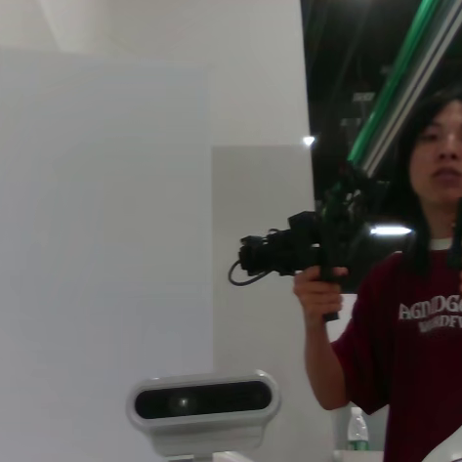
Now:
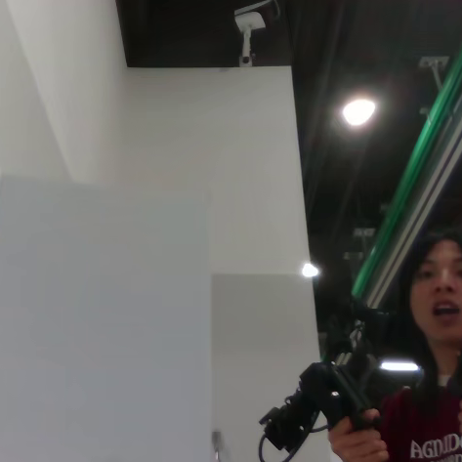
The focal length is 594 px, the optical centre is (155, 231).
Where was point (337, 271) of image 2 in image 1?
[334, 137]
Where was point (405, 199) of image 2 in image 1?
[408, 60]
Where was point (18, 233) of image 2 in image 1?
[9, 111]
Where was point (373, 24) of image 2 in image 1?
out of view
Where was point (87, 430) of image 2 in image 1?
[93, 304]
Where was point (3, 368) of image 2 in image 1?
[6, 248]
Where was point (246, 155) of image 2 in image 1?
[245, 17]
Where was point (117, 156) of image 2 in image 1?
[107, 21]
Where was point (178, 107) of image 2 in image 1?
out of view
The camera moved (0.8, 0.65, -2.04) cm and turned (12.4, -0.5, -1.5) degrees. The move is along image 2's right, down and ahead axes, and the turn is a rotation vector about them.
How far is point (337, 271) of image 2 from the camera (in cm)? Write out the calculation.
Match in image 1: (334, 137)
Lens distortion: small
Corrected for the turn = (334, 137) rotated by (-12.4, 0.5, 1.5) degrees = (339, 271)
Parallax in x = 339 - 337 = 2 px, too small to triangulate
Depth by eye: about 538.0 cm
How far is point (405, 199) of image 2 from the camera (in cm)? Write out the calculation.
Match in image 1: (408, 60)
Lens distortion: small
Corrected for the turn = (408, 60) rotated by (-12.4, 0.5, 1.5) degrees = (408, 199)
Parallax in x = 408 - 405 = 3 px, too small to triangulate
Depth by eye: about 393.8 cm
